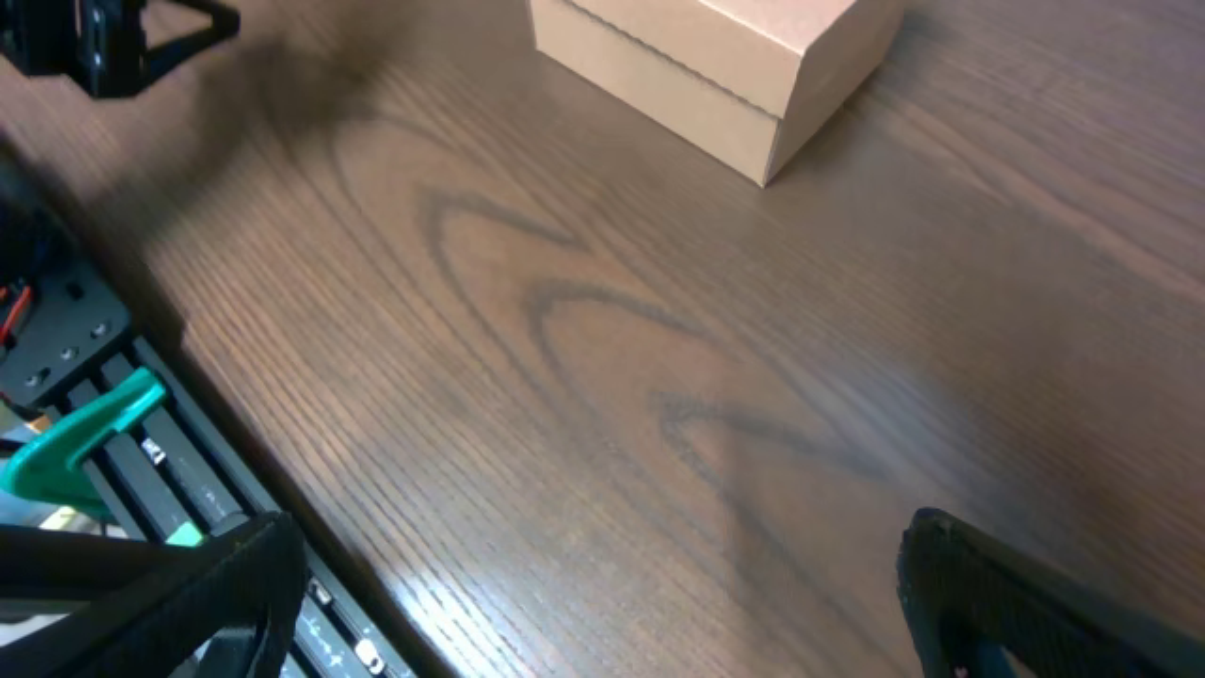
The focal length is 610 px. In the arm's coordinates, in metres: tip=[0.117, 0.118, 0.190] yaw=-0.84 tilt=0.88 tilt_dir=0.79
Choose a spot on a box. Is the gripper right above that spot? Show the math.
Box: at (739, 68)
Where the gripper would land: (631, 605)
Error right in the image ≈ 0.060 m
Error up in the image ≈ 0.239 m
Image right, in the arm's axes = (cos(yaw), sin(yaw)) = (cos(-0.84), sin(-0.84)) = (0.667, -0.745)
Image up, in the arm's axes = (-sin(yaw), cos(yaw)) = (0.745, 0.667)
Move = error right × image right + error up × image up = 0.060 × (0.667, -0.745) + 0.239 × (0.745, 0.667) = (0.218, 0.115) m
Goal = tip + move = (0.117, 0.118) + (0.218, 0.115) = (0.335, 0.233) m
Length of the move = √(0.218² + 0.115²) = 0.246 m
Lined up (within 0.02 m)? 0.246 ≥ 0.02, so no
